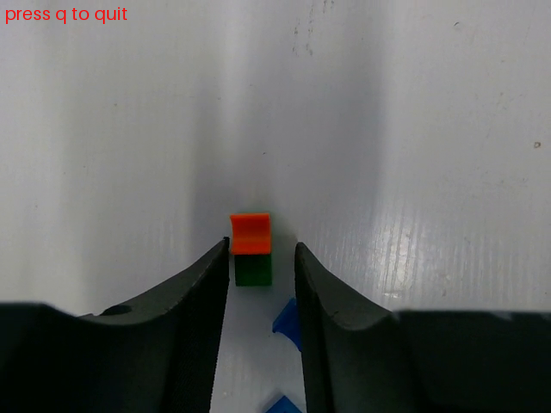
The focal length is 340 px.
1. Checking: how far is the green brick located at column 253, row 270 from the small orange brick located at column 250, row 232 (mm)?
I get 19 mm.
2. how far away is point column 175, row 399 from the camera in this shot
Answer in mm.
76 mm or so.
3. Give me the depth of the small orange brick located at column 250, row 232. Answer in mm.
The depth is 139 mm.
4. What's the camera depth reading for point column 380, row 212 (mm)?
I'd say 150 mm.
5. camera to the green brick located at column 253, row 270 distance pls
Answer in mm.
It's 147 mm away.
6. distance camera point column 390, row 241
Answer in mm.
It's roughly 151 mm from the lens.
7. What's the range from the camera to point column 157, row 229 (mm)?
It's roughly 152 mm from the lens.
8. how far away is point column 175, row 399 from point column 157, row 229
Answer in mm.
About 89 mm, straight-line.
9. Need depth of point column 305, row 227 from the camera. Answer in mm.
About 151 mm from the camera.
